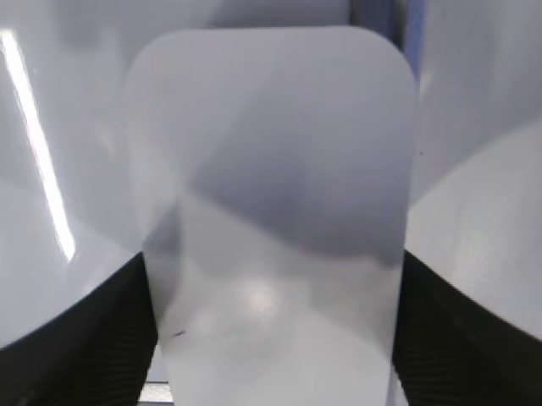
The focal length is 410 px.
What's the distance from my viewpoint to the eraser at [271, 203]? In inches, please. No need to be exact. The depth is 4 in.
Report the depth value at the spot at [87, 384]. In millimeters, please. The camera is 75 mm from the spot at [87, 384].
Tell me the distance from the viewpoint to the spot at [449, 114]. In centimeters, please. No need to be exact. Maybe 12 cm.
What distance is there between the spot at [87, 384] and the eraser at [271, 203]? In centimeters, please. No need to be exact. It's about 5 cm.
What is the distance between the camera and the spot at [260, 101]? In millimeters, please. I'd say 84 mm.
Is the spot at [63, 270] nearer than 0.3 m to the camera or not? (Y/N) Y
